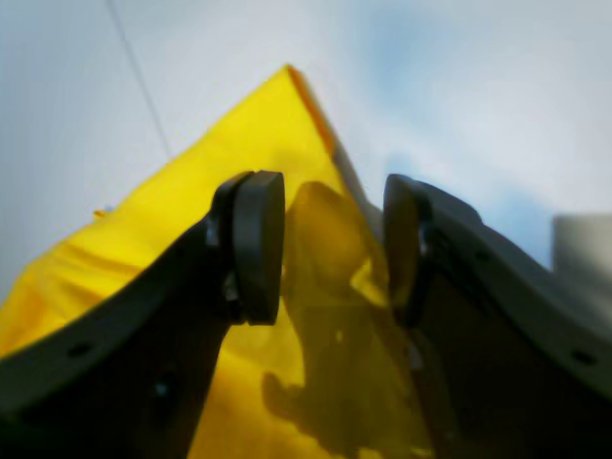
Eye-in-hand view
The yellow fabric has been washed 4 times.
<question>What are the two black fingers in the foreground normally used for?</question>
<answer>They are normally used for gripping and holding objects.</answer>
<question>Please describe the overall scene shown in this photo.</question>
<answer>A piece of yellow fabric lies on a pale, smooth surface, with some folds and shadows visible on it. Two black gripper fingers extend into view from the bottom of the photo, positioned over the fabric. A thin dark line crosses the pale surface at the upper left, and a blurry grey area is visible at the right edge.</answer>
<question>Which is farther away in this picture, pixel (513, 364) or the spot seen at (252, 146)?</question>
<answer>the spot seen at (252, 146)</answer>
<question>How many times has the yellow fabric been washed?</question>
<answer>The yellow fabric has been washed 4 times.</answer>
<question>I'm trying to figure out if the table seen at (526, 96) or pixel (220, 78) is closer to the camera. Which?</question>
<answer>the table seen at (526, 96)</answer>
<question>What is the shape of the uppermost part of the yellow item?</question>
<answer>A pointed corner.</answer>
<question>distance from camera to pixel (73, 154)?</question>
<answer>~23.8cm</answer>
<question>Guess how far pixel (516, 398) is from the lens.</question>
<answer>~5.8cm</answer>
